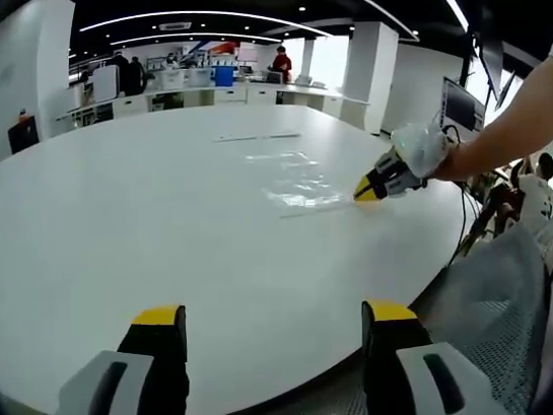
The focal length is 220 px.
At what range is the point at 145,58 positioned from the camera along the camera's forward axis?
14.156 feet

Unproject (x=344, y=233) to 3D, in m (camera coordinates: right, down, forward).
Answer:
(0.103, 0.040, 0.312)

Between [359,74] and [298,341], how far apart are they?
4547 mm

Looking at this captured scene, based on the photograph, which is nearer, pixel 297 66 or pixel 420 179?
pixel 420 179

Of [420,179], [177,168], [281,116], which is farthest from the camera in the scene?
[281,116]

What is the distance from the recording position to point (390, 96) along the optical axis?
395.3 cm

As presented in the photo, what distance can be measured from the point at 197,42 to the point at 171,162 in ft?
22.612

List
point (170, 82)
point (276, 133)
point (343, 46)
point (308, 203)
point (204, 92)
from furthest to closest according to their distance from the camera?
point (343, 46) > point (204, 92) > point (170, 82) > point (276, 133) > point (308, 203)

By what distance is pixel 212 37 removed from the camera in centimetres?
482.4

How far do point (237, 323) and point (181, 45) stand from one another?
7.196 meters

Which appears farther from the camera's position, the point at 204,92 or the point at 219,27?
the point at 219,27

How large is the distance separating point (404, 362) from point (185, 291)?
0.212 metres

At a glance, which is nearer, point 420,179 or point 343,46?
point 420,179

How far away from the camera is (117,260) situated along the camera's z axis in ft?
0.699

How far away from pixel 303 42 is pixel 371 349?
6.828 meters

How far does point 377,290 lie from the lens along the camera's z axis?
23.0cm

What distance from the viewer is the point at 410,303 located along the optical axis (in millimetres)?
213

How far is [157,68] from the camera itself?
4.337 m

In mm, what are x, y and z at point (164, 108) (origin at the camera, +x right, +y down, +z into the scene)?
(-2428, -2175, 3886)

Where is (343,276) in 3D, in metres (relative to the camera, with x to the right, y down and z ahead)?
(0.082, 0.085, 0.246)

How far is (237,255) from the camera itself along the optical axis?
25.7 centimetres

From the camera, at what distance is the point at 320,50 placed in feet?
14.930

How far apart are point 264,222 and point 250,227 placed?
2.4cm
